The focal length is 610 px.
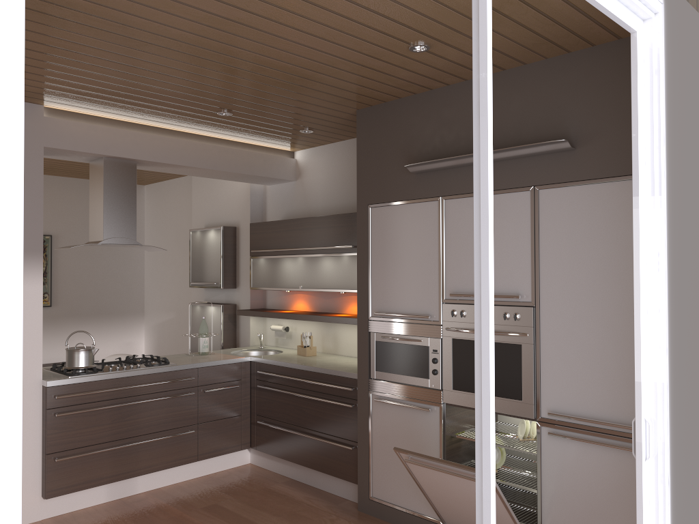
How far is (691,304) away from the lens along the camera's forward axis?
2454 mm

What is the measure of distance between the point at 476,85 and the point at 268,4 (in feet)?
4.40

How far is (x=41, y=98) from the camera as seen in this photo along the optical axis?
381 centimetres

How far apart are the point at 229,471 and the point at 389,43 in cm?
357

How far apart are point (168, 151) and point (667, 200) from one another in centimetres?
352

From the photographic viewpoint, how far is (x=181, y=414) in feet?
14.9

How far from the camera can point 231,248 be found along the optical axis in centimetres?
584

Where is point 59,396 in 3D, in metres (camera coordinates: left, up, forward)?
(1.88, -0.87, 3.91)

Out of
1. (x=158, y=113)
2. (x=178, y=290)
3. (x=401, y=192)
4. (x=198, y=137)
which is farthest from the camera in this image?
(x=178, y=290)

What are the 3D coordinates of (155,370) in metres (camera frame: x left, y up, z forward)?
(1.41, -0.79, 4.41)

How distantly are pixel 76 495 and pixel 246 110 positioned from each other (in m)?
2.84

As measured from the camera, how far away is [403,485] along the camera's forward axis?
12.4 ft

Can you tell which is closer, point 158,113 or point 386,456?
point 386,456

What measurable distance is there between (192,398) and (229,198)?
215 centimetres

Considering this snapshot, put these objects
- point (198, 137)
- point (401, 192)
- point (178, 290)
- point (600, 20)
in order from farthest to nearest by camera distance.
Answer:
point (178, 290)
point (198, 137)
point (401, 192)
point (600, 20)

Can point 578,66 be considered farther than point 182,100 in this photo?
No

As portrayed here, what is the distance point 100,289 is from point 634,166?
20.9 ft

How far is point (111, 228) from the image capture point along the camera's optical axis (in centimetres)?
435

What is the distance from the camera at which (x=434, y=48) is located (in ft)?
9.77

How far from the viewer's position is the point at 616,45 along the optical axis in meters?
2.88

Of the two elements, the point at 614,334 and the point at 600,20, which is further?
the point at 614,334

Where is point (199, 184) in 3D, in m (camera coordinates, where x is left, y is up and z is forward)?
(1.58, 0.82, 6.37)

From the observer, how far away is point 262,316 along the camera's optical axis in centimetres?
533
